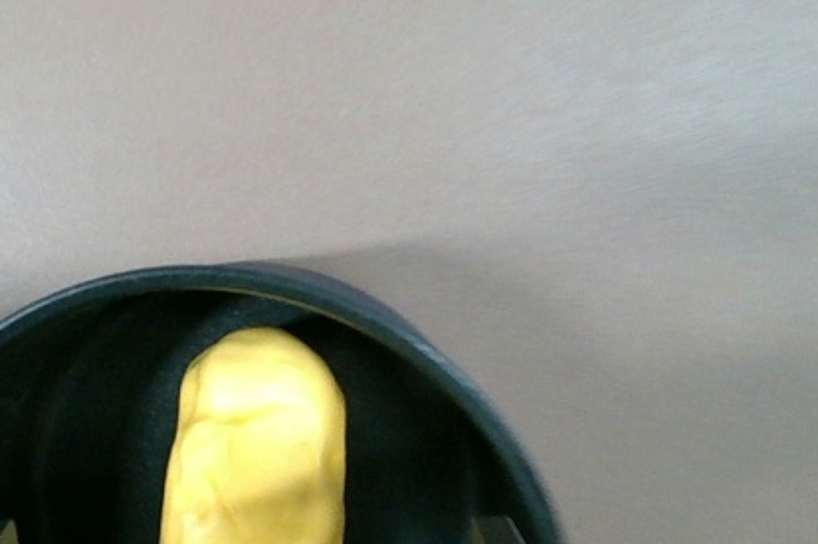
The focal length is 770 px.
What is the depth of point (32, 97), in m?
0.254
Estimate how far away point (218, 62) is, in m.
0.251
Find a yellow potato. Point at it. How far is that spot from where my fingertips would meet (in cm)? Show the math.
Where the fingertips would meet: pixel (245, 531), depth ~ 16.4 cm
Yellow potato: pixel (254, 489), depth ~ 20.5 cm
Forward = object depth - fingertip depth = 20.5 - 16.4 = 4.1 cm
Right of the fingertips ~ 0.0 cm
Down from the fingertips ~ 0.4 cm
Straight-line distance = sqrt(forward**2 + right**2 + down**2) = sqrt(4.1**2 + 0.0**2 + 0.4**2) = 4.1 cm
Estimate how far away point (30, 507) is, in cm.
24.4
